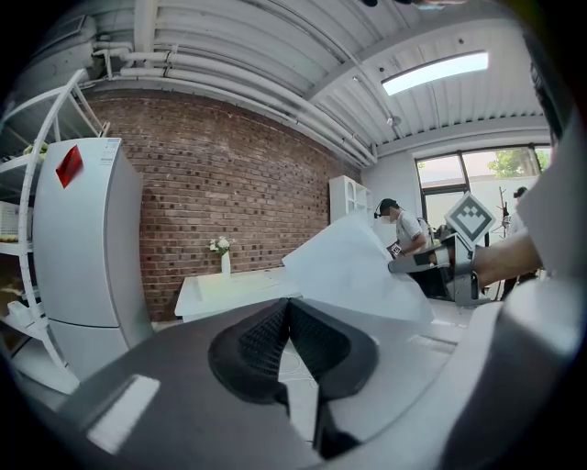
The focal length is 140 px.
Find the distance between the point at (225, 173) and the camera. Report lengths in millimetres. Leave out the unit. 1163
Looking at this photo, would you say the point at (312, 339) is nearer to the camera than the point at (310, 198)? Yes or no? Yes.
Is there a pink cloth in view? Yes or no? No.
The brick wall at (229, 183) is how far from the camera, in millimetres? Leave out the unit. 1192
